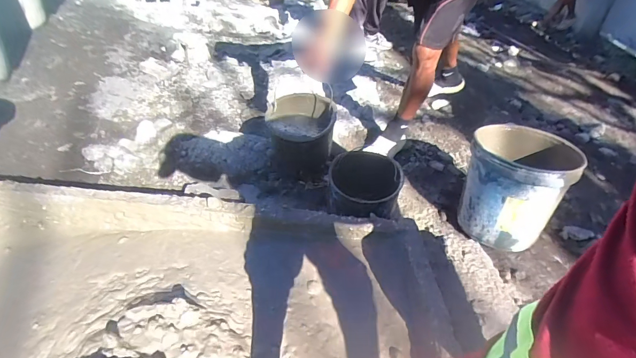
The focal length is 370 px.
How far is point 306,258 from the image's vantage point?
2.935 feet

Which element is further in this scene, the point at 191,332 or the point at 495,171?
the point at 495,171

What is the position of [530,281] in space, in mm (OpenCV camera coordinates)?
(672, 326, 1155)

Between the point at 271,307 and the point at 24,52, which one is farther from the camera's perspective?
the point at 24,52

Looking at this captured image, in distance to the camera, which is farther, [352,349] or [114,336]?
[352,349]

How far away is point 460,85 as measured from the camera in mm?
2111

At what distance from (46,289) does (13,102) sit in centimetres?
122.6

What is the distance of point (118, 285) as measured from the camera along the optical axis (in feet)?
2.567

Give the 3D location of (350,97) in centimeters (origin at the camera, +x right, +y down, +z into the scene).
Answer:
(19.2, -47.6, 213.4)

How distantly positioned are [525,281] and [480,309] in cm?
37.5

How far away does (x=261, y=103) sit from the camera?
2026mm

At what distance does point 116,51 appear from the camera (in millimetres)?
2203

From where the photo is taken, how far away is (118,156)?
1433mm

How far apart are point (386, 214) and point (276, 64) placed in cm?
165.4

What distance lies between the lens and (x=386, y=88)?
2336 mm

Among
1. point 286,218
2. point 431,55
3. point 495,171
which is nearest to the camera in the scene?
point 286,218

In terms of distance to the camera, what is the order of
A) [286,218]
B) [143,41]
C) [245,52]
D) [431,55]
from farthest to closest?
[245,52]
[143,41]
[431,55]
[286,218]

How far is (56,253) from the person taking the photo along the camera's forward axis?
0.843 meters

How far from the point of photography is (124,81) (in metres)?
1.921

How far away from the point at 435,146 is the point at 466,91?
2.503 ft

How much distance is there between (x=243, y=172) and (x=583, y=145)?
2038 mm

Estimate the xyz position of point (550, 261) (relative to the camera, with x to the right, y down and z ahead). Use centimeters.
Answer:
(78.0, 27.7, 122.4)

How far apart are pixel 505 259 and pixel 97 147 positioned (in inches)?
61.83
